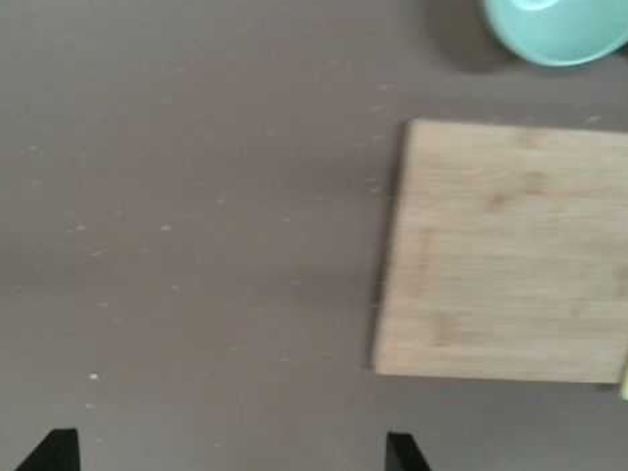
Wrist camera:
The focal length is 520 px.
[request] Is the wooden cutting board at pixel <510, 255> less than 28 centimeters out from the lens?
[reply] No
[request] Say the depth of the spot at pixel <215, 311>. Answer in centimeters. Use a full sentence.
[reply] Measured from the camera, the spot at pixel <215, 311> is 47.8 centimeters away.
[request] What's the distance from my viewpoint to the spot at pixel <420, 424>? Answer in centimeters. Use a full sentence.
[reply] In this image, the depth of the spot at pixel <420, 424> is roughly 54.1 centimeters.
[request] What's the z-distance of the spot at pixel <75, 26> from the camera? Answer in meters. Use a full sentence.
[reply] The camera sees the spot at pixel <75, 26> at a depth of 0.388 meters.
